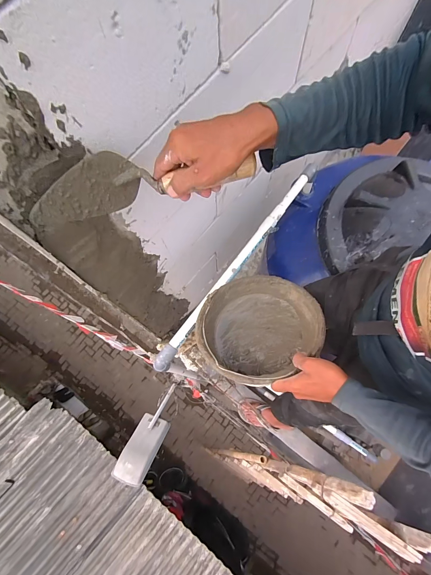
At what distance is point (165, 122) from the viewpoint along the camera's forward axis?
500mm

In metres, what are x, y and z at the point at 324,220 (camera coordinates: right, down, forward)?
(0.283, -0.157, 0.749)

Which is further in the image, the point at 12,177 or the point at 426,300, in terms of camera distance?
the point at 12,177

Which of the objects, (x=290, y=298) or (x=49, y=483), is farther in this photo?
(x=49, y=483)

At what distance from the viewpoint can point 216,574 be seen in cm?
155.4

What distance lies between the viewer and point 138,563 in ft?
5.152

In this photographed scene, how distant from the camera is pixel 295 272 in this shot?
81.2 cm

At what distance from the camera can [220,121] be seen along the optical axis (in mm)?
355

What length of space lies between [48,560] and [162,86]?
8.545ft

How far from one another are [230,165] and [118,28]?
195mm

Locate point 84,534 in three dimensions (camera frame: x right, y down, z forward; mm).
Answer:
(-892, 1697, 1621)

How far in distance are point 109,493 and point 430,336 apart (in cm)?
226.9

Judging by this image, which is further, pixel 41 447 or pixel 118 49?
pixel 41 447

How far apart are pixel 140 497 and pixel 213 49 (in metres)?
2.343

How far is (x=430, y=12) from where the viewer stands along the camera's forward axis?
3.696 feet

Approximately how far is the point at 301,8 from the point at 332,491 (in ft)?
4.405

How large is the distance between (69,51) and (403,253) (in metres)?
0.600

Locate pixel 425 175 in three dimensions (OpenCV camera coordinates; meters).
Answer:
(0.547, -0.274, 0.773)

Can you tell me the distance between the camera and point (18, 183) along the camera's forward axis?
0.380 m

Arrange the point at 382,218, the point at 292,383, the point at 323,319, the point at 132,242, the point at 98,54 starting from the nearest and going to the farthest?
the point at 98,54, the point at 292,383, the point at 323,319, the point at 132,242, the point at 382,218

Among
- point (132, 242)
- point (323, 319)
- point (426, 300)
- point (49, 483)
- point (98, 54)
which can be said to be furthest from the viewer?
point (49, 483)

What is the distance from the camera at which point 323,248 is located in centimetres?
74.1

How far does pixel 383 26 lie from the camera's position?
1.020m
